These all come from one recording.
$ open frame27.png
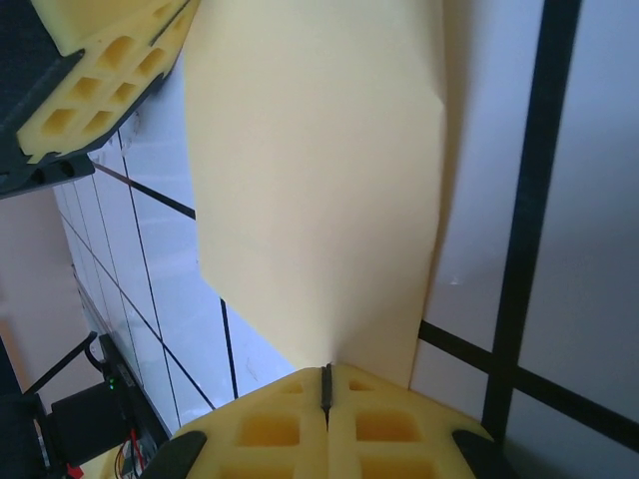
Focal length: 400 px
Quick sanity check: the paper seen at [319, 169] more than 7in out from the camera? no
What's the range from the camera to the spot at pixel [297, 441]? 2.8in
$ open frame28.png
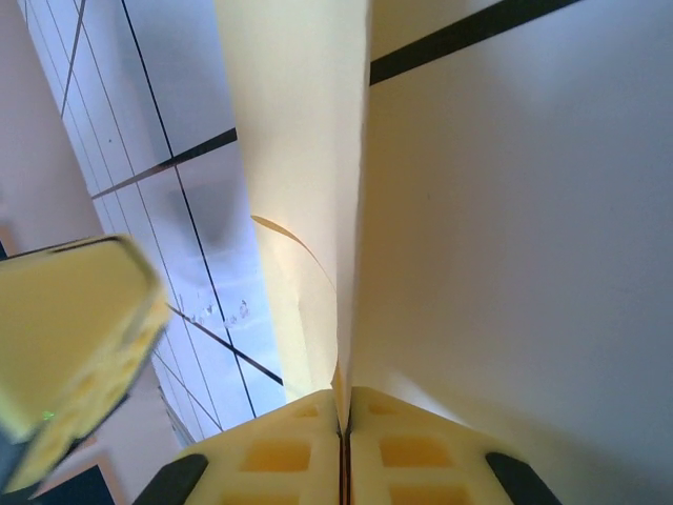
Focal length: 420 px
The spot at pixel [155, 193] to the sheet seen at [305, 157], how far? 6.8in
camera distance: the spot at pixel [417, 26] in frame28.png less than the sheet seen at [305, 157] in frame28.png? yes
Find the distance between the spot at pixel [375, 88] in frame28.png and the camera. 3.1in
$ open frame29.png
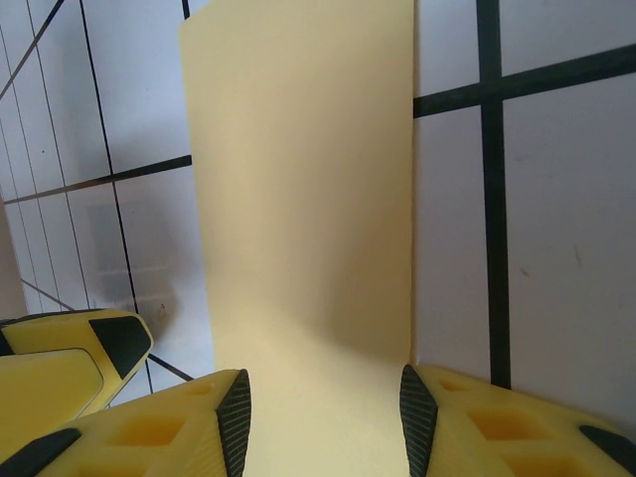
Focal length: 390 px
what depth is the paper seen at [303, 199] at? 4.3in
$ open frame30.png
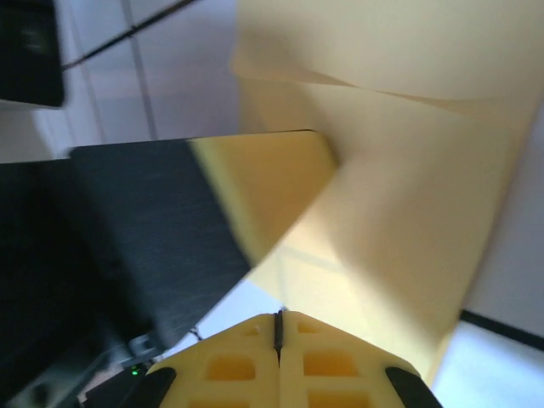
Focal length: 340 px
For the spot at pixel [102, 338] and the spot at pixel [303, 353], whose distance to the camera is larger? the spot at pixel [102, 338]
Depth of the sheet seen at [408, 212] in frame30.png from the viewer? 3.6in
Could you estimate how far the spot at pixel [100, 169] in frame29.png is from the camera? 8.7in
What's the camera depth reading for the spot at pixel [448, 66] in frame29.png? 2.9in
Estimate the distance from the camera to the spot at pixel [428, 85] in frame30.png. 3.1in
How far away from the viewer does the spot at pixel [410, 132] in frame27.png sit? 2.4in
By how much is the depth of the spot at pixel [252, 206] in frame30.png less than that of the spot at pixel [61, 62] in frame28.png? 11.1in
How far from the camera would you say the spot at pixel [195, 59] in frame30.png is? 5.6in
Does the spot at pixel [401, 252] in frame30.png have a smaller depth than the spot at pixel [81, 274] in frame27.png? yes
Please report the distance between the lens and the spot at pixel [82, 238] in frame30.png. 3.7in
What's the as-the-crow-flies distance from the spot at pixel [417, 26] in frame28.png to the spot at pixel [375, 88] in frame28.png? 0.6in
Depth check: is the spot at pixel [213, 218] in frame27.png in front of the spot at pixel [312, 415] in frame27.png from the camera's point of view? no
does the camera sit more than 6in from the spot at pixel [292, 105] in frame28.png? no
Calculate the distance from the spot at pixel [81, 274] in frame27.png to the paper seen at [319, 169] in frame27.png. 21.4in
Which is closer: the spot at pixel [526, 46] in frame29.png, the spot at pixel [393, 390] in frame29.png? the spot at pixel [526, 46] in frame29.png
